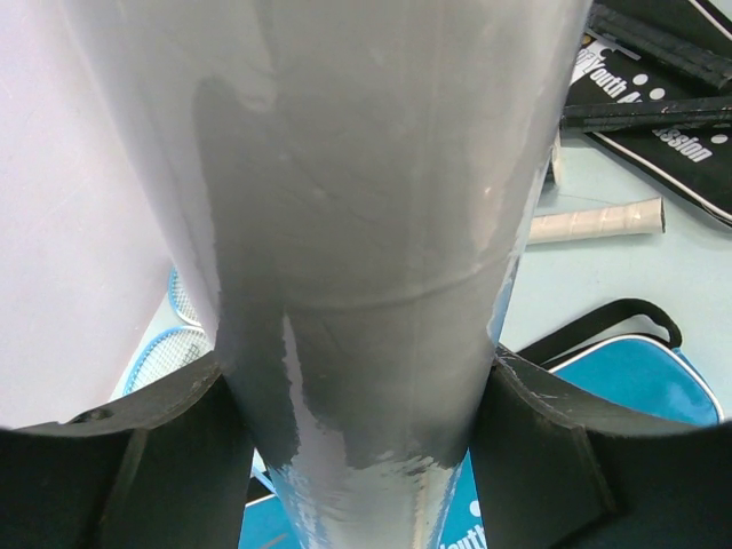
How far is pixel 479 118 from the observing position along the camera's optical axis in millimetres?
53

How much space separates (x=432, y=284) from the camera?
68 millimetres

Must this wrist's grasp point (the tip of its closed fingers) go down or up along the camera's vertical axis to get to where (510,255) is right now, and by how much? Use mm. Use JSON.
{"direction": "up", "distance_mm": 21}

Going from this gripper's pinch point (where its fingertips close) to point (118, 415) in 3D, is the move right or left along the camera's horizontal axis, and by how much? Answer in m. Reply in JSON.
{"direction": "left", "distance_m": 0.040}

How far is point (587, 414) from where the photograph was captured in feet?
0.236

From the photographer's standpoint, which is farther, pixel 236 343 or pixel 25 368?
pixel 25 368

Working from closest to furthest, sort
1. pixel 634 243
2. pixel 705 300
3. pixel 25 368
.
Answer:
pixel 705 300 < pixel 634 243 < pixel 25 368

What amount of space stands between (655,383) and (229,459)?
0.339 metres

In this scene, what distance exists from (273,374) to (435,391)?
3.1 cm

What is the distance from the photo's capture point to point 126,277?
0.660 m

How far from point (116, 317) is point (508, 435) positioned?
2.299 ft

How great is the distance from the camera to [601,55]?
466 mm

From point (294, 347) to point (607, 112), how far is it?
44.8cm

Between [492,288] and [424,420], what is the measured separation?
0.033 m

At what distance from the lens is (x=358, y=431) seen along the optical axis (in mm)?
91

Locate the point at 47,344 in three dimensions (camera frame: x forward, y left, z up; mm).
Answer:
(602, 439, -91)

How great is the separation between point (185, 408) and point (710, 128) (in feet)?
1.547

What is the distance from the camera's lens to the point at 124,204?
63.1 centimetres

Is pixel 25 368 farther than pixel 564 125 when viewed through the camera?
Yes

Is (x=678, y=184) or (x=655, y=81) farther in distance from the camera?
(x=655, y=81)

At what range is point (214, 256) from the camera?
66 mm

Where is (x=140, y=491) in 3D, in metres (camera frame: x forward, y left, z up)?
(0.063, 0.033, -0.030)

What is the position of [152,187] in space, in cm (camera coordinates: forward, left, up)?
(6.4, 3.1, 1.3)

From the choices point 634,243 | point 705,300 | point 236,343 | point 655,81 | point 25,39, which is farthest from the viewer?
point 25,39

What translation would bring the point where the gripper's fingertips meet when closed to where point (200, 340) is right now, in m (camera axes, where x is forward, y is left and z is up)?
(0.467, 0.232, -0.068)

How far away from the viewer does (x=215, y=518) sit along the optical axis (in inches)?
3.67

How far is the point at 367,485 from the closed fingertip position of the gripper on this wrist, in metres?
0.053
